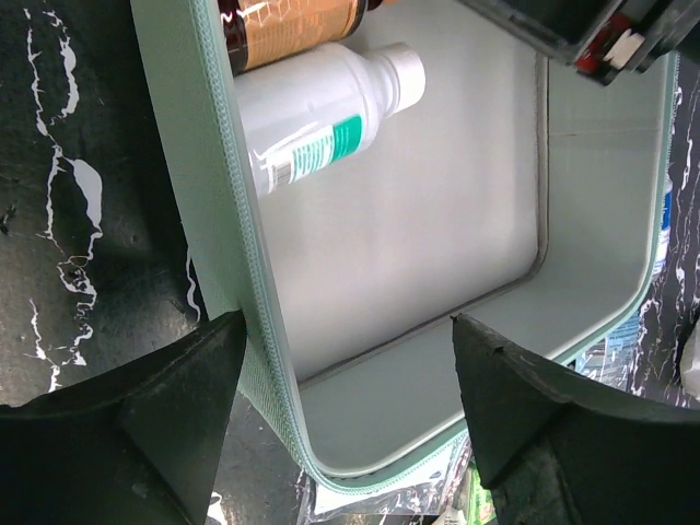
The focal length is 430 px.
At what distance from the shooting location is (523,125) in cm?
28.1

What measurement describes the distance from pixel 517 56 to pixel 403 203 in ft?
0.41

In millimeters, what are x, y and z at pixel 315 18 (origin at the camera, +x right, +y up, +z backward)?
(-13, 91, -156)

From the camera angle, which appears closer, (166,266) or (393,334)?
(166,266)

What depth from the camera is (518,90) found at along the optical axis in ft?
0.90

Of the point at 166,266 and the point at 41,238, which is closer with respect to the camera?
the point at 41,238

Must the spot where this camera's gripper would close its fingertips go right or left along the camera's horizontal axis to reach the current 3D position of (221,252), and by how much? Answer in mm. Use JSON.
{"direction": "left", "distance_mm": 42}

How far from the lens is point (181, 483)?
0.311ft

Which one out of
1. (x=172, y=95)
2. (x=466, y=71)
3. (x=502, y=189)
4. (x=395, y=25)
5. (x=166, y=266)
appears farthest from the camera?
(x=502, y=189)

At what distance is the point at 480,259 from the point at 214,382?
0.21 meters

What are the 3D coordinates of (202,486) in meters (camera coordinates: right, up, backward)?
(-0.038, -0.056, -0.109)

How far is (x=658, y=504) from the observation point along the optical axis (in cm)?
5.4

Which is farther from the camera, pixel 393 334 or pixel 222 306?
pixel 393 334

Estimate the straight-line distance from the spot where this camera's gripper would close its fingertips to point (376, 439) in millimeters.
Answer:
61

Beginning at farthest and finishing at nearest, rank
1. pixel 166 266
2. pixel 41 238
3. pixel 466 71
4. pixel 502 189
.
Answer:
1. pixel 502 189
2. pixel 466 71
3. pixel 166 266
4. pixel 41 238

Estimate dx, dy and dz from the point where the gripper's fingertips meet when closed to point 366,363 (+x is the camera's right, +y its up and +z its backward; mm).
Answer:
(10, -34, -87)

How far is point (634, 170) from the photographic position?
0.25m

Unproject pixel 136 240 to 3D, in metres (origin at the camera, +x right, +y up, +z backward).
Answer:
(-0.091, 0.011, -0.180)

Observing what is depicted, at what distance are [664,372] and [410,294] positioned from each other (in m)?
0.46

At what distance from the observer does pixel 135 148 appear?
17.3cm

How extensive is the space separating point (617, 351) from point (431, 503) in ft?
0.75

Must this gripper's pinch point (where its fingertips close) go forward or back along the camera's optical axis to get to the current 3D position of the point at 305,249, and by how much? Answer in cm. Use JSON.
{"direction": "forward", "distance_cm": 6.7}

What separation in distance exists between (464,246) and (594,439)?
0.716ft

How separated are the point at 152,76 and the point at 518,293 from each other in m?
0.25

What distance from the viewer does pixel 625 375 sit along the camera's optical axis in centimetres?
41.7

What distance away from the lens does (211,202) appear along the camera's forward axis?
0.14 metres

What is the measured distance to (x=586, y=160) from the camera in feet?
0.90
